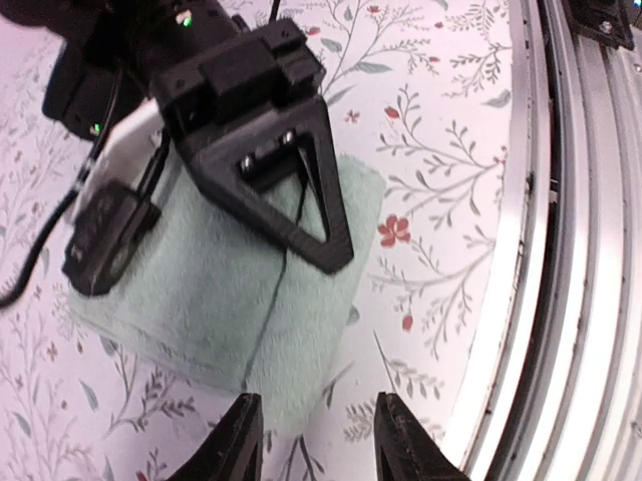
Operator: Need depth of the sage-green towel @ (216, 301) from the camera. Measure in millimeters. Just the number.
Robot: 178
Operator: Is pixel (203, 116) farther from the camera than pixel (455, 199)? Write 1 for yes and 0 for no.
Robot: 0
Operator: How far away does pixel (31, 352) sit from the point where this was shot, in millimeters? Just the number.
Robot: 201
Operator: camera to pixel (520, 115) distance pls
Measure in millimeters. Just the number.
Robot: 189
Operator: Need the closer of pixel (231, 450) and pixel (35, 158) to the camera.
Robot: pixel (231, 450)
